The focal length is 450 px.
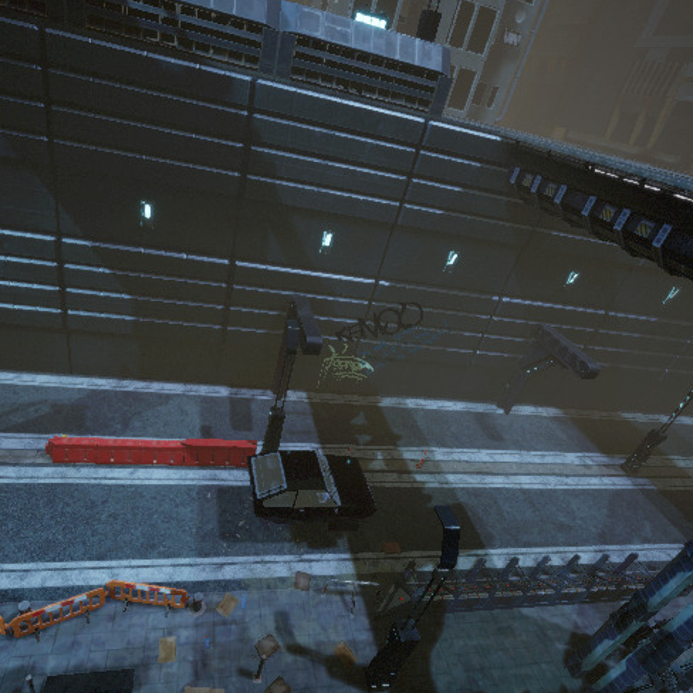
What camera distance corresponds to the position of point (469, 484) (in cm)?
1879

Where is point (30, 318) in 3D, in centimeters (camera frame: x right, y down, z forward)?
(-1197, -104, 1622)

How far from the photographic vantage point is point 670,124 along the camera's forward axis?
37736 millimetres

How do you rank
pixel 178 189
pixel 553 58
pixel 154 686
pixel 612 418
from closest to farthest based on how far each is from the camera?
pixel 154 686 < pixel 178 189 < pixel 612 418 < pixel 553 58

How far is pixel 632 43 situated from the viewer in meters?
41.3

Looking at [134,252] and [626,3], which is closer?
[134,252]

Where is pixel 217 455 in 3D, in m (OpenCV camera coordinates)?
(-4.65, 3.91, 15.74)

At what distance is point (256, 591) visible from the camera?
12.4 meters

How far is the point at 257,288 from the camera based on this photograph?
18.0 meters

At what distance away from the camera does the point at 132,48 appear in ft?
43.2

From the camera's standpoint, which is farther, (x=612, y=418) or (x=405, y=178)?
(x=612, y=418)

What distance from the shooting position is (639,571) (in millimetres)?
17150

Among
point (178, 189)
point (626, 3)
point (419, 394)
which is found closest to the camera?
point (178, 189)

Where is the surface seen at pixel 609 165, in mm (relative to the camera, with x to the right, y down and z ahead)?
(6880, -4744, 12979)

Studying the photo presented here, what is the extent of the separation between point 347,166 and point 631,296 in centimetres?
1570

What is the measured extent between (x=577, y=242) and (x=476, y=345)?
5.96m

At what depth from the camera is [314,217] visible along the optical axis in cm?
1729

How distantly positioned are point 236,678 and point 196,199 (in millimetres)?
14511

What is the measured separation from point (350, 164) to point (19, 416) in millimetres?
15022

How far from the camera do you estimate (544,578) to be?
610 inches

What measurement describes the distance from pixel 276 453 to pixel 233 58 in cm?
1240

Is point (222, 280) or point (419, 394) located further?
point (419, 394)

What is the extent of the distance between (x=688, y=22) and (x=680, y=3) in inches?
78.4
